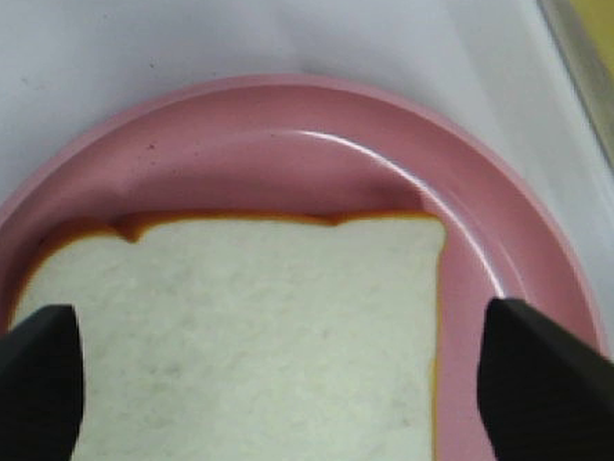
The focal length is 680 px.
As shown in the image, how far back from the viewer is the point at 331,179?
9.08 inches

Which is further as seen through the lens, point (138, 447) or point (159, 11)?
point (159, 11)

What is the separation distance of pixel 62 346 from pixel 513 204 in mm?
159

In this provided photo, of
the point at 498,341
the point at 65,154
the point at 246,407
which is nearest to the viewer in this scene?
the point at 498,341

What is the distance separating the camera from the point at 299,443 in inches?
8.29

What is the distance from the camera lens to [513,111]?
10.19 inches

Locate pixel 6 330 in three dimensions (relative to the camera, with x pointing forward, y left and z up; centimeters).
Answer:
(19.6, 8.6, -2.8)

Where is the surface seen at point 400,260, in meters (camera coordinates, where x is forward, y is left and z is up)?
(0.218, -0.029, -0.009)

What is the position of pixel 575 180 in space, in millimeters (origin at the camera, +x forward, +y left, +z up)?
(268, -103, 20)

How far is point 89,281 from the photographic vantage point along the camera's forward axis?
19.2 cm

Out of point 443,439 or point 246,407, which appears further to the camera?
point 443,439

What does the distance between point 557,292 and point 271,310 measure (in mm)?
99

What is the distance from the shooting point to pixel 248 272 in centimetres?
20.4

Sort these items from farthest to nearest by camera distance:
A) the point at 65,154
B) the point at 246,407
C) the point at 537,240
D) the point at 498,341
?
the point at 537,240 > the point at 246,407 > the point at 65,154 > the point at 498,341

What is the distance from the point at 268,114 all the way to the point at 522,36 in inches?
4.36

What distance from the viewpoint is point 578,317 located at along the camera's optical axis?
0.765 ft

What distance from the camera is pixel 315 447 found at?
212 millimetres

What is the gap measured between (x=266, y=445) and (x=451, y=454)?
0.251ft

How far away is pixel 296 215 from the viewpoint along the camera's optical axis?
0.709 ft

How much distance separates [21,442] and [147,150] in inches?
4.89

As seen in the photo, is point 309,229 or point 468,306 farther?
point 468,306

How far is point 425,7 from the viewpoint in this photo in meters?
0.25

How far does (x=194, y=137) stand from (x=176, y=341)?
6.2 cm
